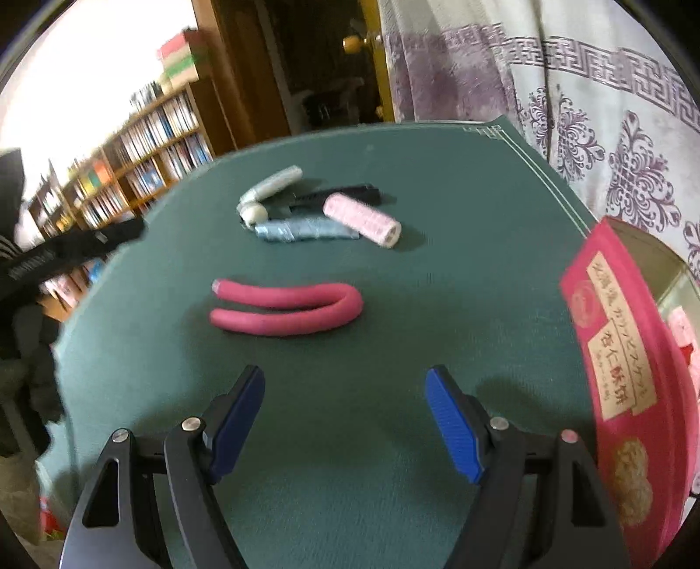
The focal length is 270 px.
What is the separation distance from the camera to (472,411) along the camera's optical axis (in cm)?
7.6

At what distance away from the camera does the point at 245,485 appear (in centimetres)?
12.1

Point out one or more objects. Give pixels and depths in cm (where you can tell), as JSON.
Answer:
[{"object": "bent pink foam stick", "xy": [289, 307], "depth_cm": 19.4}, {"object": "red tin", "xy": [621, 363]}]

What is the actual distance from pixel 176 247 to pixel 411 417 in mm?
359

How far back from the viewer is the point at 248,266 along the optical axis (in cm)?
25.2

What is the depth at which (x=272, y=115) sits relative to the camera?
167.3cm

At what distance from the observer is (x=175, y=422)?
153 mm

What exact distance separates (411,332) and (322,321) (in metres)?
0.058

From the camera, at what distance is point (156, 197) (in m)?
1.330

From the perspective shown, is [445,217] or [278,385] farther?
[445,217]

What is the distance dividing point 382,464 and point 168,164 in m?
1.753

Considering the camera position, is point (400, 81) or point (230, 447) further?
point (400, 81)

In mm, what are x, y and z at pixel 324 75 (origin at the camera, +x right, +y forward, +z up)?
(-249, 2449, 2728)

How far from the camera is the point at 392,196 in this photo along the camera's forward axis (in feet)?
0.932

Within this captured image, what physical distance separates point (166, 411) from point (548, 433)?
0.259 meters

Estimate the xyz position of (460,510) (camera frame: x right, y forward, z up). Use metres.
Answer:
(0.057, 0.093, -0.105)

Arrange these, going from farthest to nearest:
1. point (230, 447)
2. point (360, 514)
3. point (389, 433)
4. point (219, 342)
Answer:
point (219, 342), point (389, 433), point (360, 514), point (230, 447)

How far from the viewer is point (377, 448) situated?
0.126 metres
